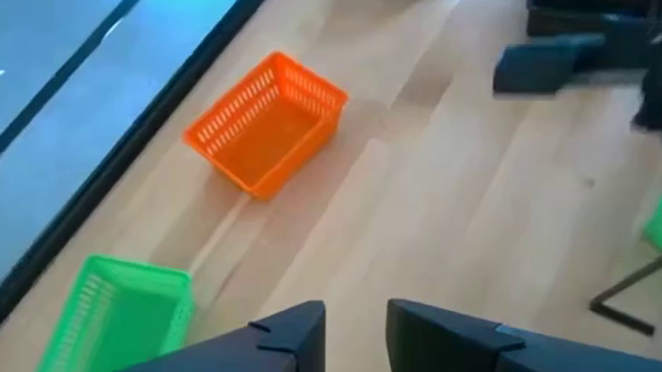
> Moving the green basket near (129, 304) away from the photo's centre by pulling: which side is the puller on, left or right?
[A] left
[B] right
[A]
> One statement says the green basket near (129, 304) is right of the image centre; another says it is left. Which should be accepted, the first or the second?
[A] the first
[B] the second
[B]
